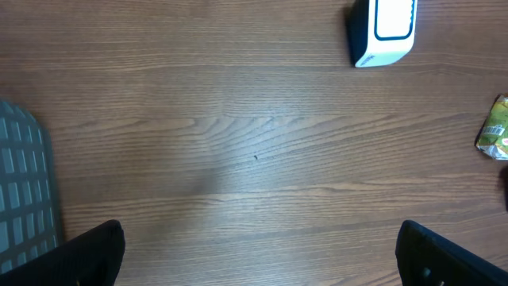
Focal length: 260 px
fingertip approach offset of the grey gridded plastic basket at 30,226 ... 14.2 cm
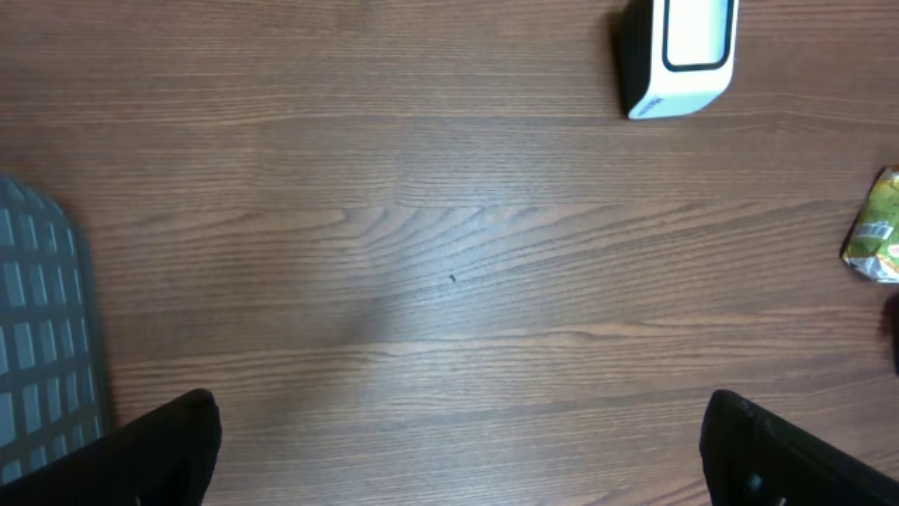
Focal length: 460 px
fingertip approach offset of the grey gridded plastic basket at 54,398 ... 14.3 cm
